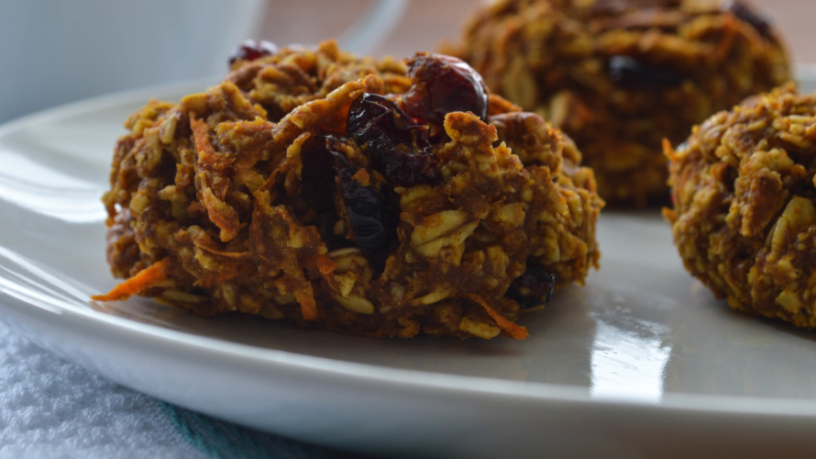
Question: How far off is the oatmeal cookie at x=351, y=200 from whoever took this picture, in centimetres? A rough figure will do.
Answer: About 19 cm

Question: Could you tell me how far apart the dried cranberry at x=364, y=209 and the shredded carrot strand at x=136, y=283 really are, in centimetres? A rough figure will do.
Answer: About 3 cm

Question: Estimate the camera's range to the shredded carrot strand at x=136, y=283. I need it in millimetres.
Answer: About 199 mm

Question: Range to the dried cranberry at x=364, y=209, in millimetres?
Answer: About 194 mm

